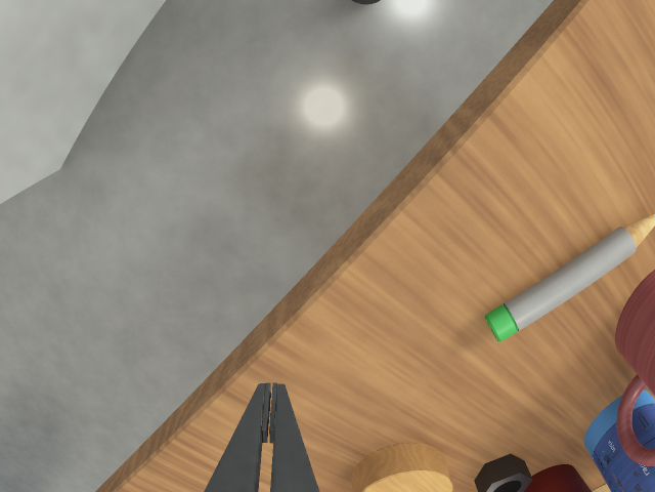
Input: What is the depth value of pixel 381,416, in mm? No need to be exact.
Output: 221 mm
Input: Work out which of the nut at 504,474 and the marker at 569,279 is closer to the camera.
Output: the marker
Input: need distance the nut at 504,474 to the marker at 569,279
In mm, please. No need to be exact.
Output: 140 mm
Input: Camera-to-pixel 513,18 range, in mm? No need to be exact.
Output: 686 mm
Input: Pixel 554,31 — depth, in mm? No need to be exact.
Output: 148 mm
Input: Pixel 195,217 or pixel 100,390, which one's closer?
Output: pixel 195,217
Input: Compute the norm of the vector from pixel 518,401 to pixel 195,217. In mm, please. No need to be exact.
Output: 700 mm
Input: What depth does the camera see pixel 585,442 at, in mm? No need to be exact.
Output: 248 mm
